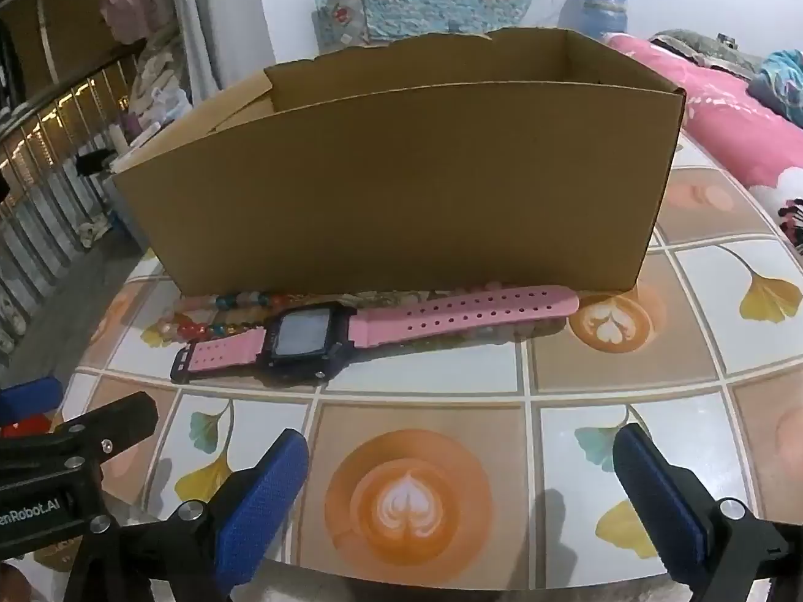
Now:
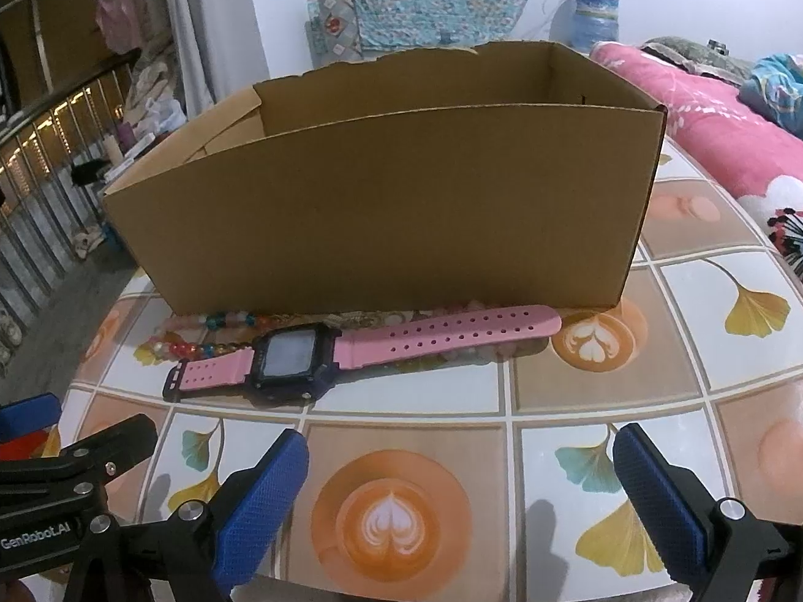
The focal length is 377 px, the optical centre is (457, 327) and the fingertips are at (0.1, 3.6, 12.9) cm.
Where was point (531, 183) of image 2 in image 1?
[553, 160]
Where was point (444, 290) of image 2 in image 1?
[465, 271]
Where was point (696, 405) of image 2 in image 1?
[713, 388]
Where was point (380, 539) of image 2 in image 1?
[396, 521]
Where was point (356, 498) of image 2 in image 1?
[372, 479]
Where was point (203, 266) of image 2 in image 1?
[216, 243]
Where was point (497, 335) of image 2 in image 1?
[515, 314]
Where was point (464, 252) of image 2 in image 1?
[485, 229]
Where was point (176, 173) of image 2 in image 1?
[186, 150]
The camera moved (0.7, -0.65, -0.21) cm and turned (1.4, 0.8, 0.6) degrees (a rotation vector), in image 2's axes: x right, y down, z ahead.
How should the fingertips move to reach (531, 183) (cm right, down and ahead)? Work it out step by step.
Match in image 1: (553, 160)
Lens distortion: too large to triangulate
Depth ≈ 15.6 cm
Right of the camera ≈ 3.3 cm
Down from the camera ≈ -6.4 cm
From the fingertips = (right, down, depth) - fingertips = (3.3, -6.4, 15.6) - (0.1, 3.6, 12.9) = (3.2, -10.0, 2.7) cm
Would closing now pinch that exact spot? no
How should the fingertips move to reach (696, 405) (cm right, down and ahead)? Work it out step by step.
Match in image 1: (713, 388)
Lens distortion: too large to triangulate
Depth ≈ 16.1 cm
Right of the camera ≈ 12.2 cm
Down from the camera ≈ 4.0 cm
From the fingertips = (right, down, depth) - fingertips = (12.2, 4.0, 16.1) - (0.1, 3.6, 12.9) = (12.1, 0.4, 3.2) cm
Would closing now pinch that exact spot? no
